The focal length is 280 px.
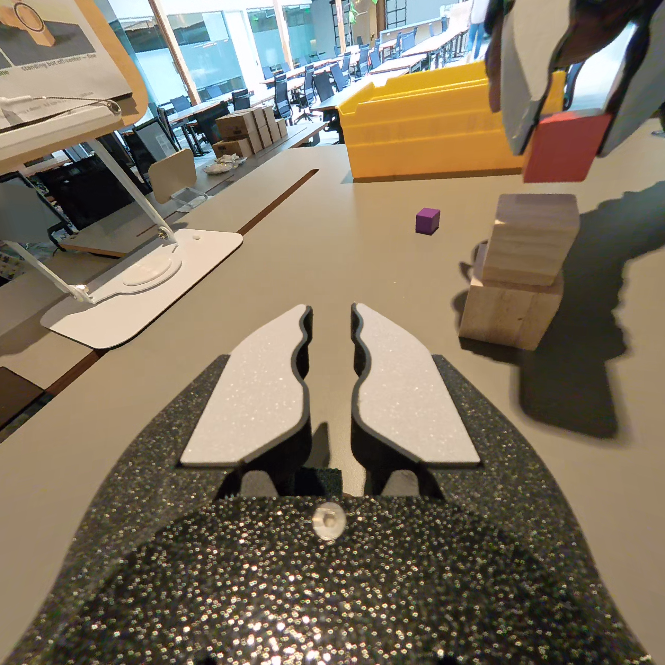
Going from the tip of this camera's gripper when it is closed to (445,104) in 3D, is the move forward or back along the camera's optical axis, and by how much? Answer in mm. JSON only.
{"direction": "forward", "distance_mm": 225}

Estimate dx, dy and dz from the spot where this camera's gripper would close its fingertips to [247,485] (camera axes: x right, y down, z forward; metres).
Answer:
(-0.018, 0.042, -0.086)

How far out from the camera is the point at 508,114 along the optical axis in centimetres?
13.6

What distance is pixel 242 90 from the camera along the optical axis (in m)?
4.536

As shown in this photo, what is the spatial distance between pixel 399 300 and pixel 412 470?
0.679ft

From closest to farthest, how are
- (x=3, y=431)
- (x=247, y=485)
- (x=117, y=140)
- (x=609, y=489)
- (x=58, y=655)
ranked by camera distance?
(x=58, y=655) < (x=247, y=485) < (x=609, y=489) < (x=3, y=431) < (x=117, y=140)

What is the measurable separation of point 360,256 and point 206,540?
301 mm

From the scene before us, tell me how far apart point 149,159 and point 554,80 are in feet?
8.913

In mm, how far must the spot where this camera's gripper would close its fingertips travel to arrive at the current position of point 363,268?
171

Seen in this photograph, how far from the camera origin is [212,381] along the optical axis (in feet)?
0.278

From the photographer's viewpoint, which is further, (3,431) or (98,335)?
(98,335)

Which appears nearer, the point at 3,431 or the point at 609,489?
the point at 609,489

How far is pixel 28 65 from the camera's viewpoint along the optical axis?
271mm

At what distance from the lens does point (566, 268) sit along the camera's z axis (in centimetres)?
24.7

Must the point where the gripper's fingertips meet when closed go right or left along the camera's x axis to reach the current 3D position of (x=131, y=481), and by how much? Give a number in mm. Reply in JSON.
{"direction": "left", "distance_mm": 42}

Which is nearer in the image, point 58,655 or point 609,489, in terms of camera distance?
point 58,655

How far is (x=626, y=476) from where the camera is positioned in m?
0.140

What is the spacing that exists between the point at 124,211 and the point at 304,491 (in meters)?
2.428

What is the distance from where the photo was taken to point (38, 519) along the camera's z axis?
175 mm

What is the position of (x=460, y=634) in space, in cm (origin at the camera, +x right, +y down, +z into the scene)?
(1.8, 4.2, 3.9)

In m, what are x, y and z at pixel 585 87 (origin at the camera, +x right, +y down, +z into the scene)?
(2.761, -2.670, 3.040)

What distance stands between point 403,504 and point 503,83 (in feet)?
0.608

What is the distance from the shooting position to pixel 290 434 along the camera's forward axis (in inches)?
2.73

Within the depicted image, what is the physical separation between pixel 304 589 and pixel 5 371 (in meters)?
0.406

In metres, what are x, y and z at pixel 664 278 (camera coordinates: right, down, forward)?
(0.263, -0.043, 0.221)

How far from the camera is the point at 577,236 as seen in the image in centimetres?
27.4

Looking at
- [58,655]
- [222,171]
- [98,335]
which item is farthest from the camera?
[222,171]
